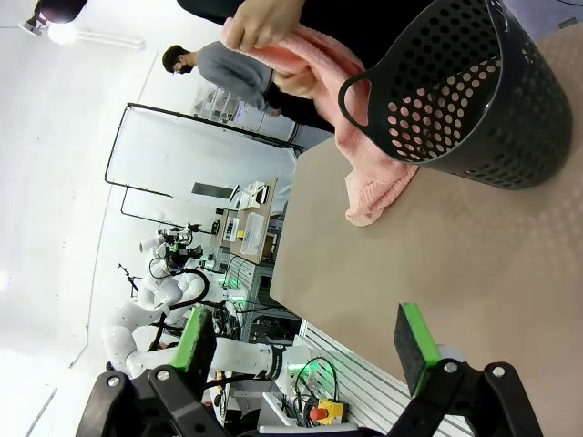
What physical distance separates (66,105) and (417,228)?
13.542 ft

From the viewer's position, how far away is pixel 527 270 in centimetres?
36.1

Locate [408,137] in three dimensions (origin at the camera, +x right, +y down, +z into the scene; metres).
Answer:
(0.171, -0.129, 0.457)

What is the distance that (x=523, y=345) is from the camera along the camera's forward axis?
1.098 ft

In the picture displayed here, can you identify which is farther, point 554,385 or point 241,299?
point 241,299

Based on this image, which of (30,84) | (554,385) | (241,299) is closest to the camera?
(554,385)

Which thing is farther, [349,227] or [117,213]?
[117,213]

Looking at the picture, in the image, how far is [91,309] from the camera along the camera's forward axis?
11.157 feet

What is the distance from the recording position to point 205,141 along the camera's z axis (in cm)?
375.6

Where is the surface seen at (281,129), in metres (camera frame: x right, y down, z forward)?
(-0.147, -1.194, 4.060)

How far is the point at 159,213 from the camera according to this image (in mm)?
3677

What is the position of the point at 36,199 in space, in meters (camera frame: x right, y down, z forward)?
(-3.025, -0.290, 3.076)

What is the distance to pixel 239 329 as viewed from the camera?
2.255m

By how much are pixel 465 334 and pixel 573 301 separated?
0.184 meters

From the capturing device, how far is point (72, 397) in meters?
2.756

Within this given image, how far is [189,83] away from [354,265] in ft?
12.077

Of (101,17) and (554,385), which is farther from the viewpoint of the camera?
(101,17)

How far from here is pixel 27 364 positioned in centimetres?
280.6

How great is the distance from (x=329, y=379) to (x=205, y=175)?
3.215 m

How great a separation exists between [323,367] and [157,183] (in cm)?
319.7

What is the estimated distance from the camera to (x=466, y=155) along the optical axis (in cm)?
29.7

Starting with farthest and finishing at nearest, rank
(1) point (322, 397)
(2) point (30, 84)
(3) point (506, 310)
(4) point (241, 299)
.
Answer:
(2) point (30, 84)
(4) point (241, 299)
(1) point (322, 397)
(3) point (506, 310)

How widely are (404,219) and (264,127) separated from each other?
3.586m
